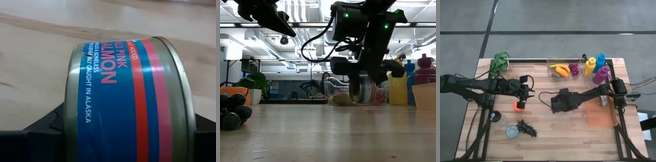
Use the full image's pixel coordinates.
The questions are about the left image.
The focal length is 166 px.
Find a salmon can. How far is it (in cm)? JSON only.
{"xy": [130, 101], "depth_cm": 6.6}
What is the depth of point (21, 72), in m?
0.162
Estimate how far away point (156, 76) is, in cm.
7.0
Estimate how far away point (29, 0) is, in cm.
19.2
